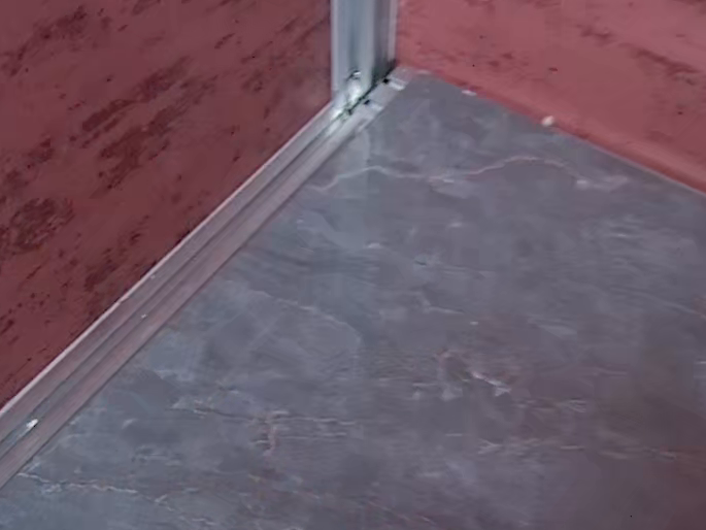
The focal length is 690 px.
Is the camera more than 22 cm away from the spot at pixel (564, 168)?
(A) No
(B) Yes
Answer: (B)
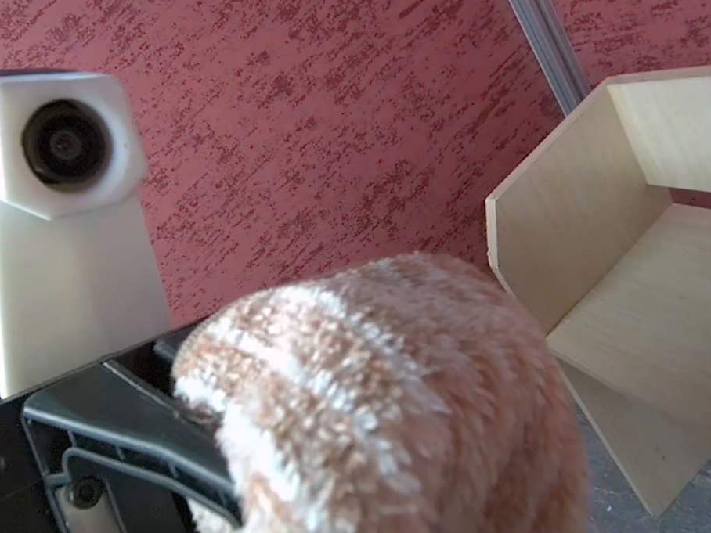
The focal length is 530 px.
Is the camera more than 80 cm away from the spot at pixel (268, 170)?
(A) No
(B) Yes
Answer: (A)
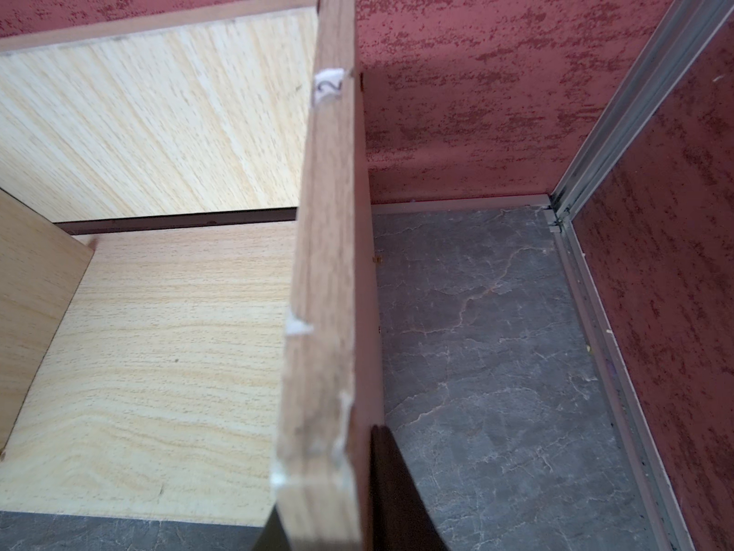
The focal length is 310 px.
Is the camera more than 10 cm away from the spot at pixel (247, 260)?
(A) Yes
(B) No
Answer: (A)
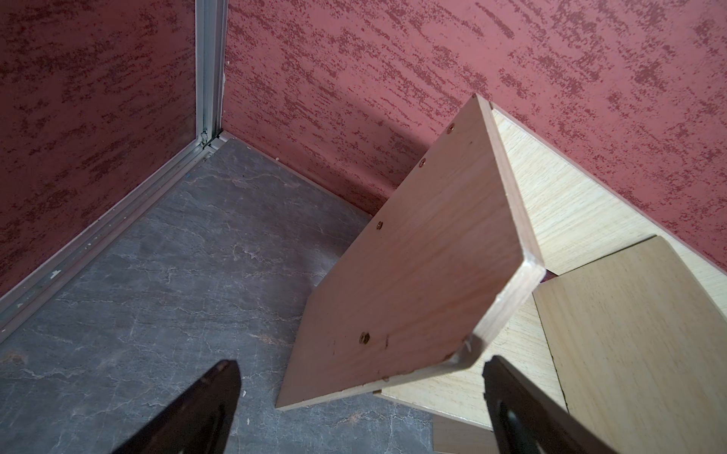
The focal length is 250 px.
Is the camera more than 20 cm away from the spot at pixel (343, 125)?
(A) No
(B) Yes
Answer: (B)
